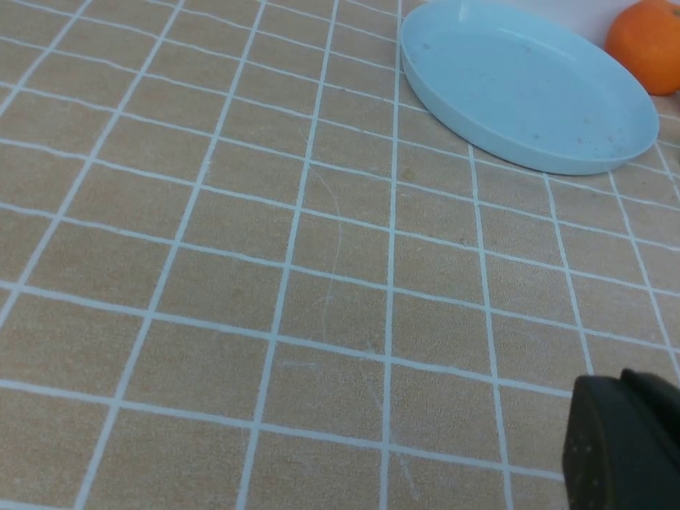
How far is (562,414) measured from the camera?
10.13 inches

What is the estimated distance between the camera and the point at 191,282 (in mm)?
258

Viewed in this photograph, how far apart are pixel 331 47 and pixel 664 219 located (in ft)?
0.773

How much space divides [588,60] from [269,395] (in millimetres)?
384

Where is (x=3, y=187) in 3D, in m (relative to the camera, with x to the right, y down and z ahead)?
(-0.137, -0.028, 0.270)

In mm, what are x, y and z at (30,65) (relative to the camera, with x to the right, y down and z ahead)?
(-155, -95, 331)

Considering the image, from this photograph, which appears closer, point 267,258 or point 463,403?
point 463,403

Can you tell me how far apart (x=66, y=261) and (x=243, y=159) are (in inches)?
4.07

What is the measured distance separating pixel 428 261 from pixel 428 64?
183 millimetres

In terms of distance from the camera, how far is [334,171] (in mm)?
333

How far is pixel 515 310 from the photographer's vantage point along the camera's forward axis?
29.3 centimetres

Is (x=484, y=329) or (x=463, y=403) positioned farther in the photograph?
(x=484, y=329)

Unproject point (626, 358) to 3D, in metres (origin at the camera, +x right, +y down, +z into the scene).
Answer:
(0.132, 0.048, 0.290)

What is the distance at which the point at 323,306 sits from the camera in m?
0.267

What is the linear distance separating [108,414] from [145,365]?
2.2 cm

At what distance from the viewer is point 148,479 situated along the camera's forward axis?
7.88 inches

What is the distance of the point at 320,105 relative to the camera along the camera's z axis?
1.223ft

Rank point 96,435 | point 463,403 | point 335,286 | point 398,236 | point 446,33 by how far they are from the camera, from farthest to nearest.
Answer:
1. point 446,33
2. point 398,236
3. point 335,286
4. point 463,403
5. point 96,435

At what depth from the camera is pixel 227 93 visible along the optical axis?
357 mm

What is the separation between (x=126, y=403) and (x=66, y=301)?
49mm

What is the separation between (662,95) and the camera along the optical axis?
0.501 metres

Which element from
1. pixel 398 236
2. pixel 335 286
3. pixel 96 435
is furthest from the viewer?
pixel 398 236

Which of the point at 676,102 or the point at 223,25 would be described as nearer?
the point at 223,25
